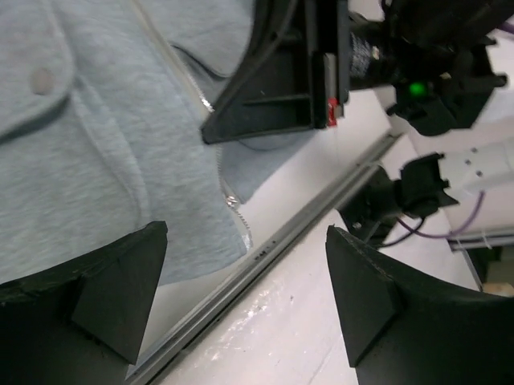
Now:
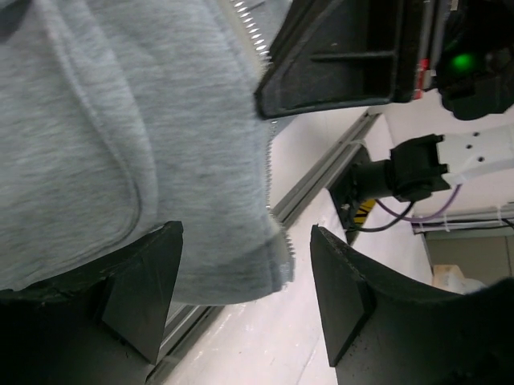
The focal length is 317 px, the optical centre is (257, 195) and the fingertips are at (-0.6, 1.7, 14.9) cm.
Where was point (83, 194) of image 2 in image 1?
[105, 212]
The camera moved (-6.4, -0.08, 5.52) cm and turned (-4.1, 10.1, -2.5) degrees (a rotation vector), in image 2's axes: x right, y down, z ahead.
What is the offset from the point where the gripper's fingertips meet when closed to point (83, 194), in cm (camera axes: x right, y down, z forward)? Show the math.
Match in image 1: (105, 212)
Lens distortion: small
Without the rotation = (105, 212) rotated by (4.1, -10.1, 2.5) degrees = (29, 181)
Shift in x = 29 - 83 = -54 px
Pixels from centre = 29 - 257 = -228 px
Depth = (focal length * move right - pixels from centre * move ahead) / shift = (317 * (-6.4) - (-228) * 5.52) / (-54) = (-2028.8 - (-1258.56)) / (-54) = -770.24 / (-54) = 14.3 cm
Right of the camera = (x - centre x) * depth / focal length = (83 - 257) * 14.3 / 317 = -7.8 cm
Down from the camera = (y - centre y) * depth / focal length = (194 - 195) * 14.3 / 317 = 0.0 cm
From the fingertips = (right, down, depth) - fingertips = (-7.8, 0.0, 14.3) - (-0.6, 1.7, 14.9) = (-7.2, -1.7, -0.6) cm
Would closing now pinch that exact spot? no
